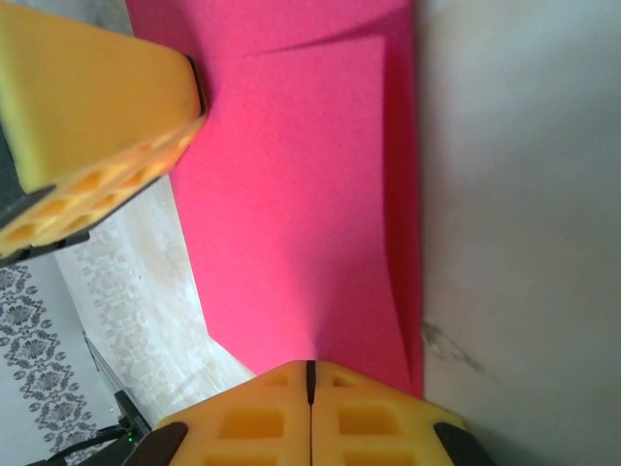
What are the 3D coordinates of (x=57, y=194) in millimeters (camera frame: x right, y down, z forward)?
(-51, -9, 76)

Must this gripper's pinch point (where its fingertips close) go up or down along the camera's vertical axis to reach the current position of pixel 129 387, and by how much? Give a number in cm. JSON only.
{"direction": "down", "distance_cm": 12.6}

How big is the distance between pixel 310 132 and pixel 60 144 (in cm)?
4.6

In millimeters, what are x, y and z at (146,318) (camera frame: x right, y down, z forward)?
(-99, 49, 229)

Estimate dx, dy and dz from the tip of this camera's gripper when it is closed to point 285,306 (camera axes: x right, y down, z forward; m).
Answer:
(-0.007, -0.018, 0.002)

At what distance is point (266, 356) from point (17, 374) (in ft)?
2.138

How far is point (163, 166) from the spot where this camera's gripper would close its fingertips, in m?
0.071

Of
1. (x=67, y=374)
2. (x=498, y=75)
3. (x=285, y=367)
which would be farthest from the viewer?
(x=67, y=374)

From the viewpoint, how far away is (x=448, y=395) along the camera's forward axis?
0.217 feet

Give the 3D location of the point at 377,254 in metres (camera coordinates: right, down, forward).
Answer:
(0.012, 0.003, 0.067)

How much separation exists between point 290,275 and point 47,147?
0.177ft

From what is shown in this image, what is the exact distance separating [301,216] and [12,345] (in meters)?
0.677

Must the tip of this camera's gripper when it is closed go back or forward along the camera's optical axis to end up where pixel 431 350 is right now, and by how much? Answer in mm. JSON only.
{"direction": "back", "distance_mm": 28}

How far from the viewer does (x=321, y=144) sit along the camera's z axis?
0.224 feet

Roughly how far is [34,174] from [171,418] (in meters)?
0.050

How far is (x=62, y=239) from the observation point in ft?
0.365

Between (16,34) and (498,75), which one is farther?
(16,34)

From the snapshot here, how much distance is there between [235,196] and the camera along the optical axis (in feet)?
0.317

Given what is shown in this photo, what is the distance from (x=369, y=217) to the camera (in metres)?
0.065

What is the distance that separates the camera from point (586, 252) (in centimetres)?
4.3

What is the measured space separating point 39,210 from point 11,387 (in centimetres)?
67.1

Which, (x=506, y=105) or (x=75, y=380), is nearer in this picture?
(x=506, y=105)

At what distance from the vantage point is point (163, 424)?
6.4 cm

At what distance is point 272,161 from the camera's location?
8.1 cm

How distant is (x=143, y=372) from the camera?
0.304 meters

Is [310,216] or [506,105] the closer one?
[506,105]

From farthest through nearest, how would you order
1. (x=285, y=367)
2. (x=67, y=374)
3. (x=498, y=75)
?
(x=67, y=374) → (x=285, y=367) → (x=498, y=75)
